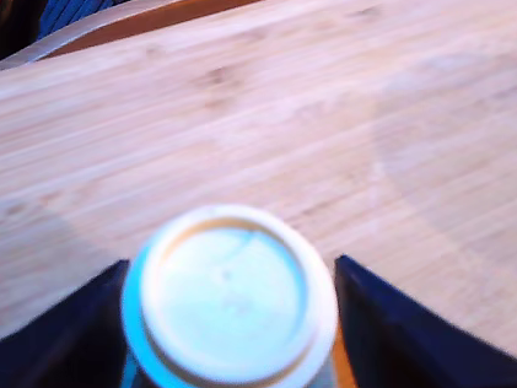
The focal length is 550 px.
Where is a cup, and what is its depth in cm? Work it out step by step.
Pixel: (227, 298)
Endpoints: (143, 250), (316, 373)
Size in pixels = √((316 - 143)² + (373 - 250)²) = 212 px
True size ≈ 3.5 cm
Distance = focal length · true size / size in pixels = 550 · 3.5 / 212 = 9.1 cm
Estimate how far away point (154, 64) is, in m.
0.187
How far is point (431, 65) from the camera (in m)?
0.192
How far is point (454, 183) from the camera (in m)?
0.162
